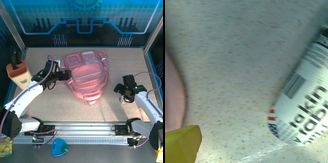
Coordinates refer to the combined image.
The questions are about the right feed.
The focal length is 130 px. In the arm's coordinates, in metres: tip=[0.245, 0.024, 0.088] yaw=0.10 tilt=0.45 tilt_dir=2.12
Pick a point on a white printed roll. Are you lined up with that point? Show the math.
White printed roll: at (320, 85)
Going straight down, the gripper lands at: (274, 114)
Gap right in the picture ≈ 0.043 m
Gap up in the picture ≈ 0.031 m
Picture right, in the arm's axes = (cos(yaw), sin(yaw)) = (cos(0.10), sin(0.10)) = (0.995, 0.100)
Picture up, in the arm's axes = (-sin(yaw), cos(yaw)) = (-0.100, 0.995)
Move = gap right × picture right + gap up × picture up = 0.043 × (0.995, 0.100) + 0.031 × (-0.100, 0.995) = (0.040, 0.035) m
Target = tip + move = (0.245, 0.024) + (0.040, 0.035) = (0.285, 0.059) m
Length of the move = √(0.040² + 0.035²) = 0.053 m
Lined up (within 0.02 m)? 0.053 ≥ 0.02, so no
